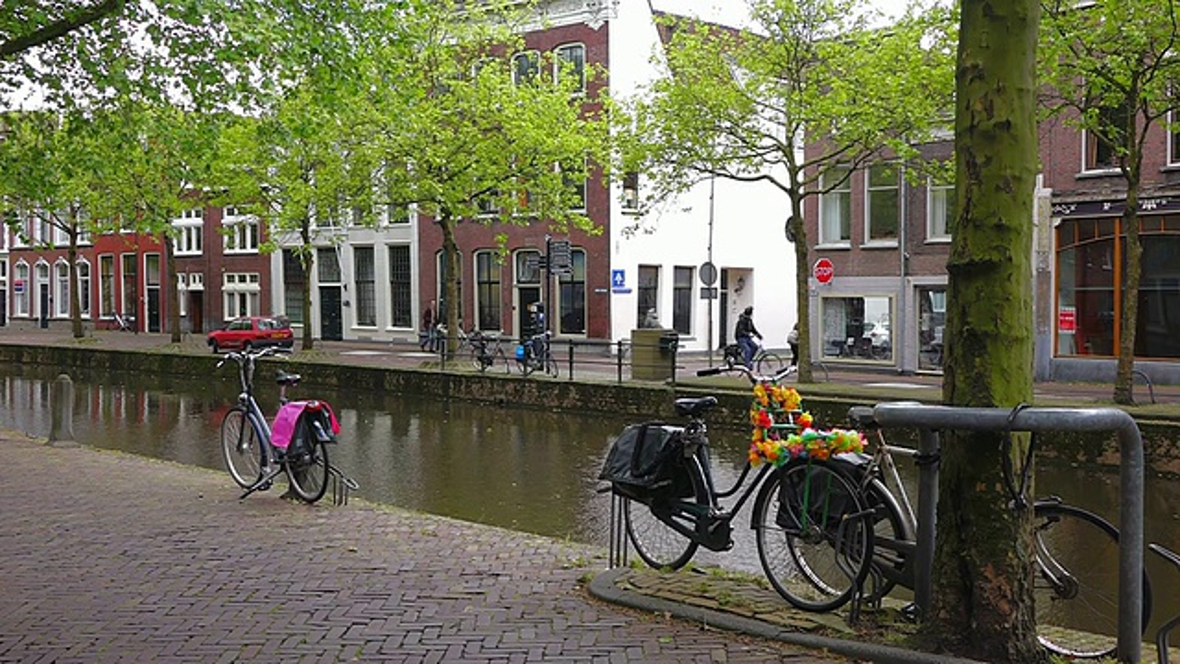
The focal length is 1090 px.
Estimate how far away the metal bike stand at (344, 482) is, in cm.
973.4
